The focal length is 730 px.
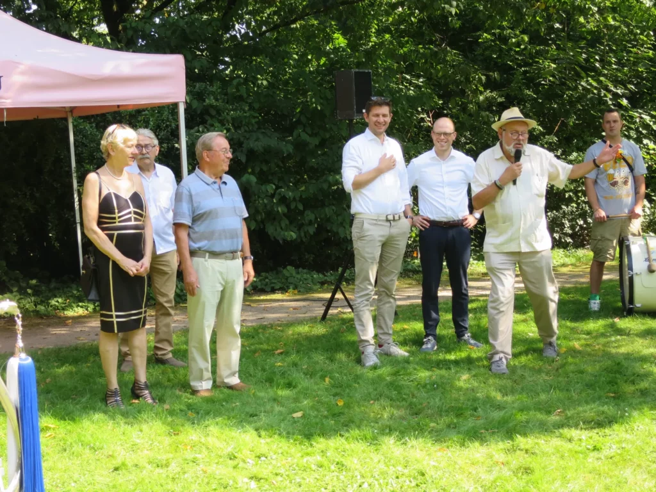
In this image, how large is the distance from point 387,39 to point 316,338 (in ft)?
21.6

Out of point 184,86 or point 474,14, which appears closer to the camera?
point 184,86

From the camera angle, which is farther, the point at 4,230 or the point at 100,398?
the point at 4,230

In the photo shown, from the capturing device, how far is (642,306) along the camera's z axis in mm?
7348

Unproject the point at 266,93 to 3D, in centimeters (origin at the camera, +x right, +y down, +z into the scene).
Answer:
(-95, -233, 1125)

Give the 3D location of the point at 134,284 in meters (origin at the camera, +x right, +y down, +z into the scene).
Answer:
(-1.30, 0.26, 4.93)

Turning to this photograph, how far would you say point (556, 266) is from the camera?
44.8ft

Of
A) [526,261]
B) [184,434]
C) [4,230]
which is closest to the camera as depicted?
[184,434]

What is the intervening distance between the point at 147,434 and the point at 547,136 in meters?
12.8

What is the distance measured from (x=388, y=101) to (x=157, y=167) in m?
1.99

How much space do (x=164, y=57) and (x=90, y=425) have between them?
323 cm

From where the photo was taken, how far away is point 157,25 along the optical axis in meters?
10.6

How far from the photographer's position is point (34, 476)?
2830 mm

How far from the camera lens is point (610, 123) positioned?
7.66m

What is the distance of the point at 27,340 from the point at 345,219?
536cm

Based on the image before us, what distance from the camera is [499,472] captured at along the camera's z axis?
383 centimetres

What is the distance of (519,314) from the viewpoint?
314 inches

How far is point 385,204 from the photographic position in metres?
5.86

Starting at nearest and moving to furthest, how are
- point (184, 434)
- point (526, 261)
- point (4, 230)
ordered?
point (184, 434) → point (526, 261) → point (4, 230)

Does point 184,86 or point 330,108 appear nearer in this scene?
point 184,86

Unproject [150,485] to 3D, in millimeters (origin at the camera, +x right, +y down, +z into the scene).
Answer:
(-902, 1214, 3729)

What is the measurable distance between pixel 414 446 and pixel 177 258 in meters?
2.86

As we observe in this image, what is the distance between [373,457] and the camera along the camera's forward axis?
404cm
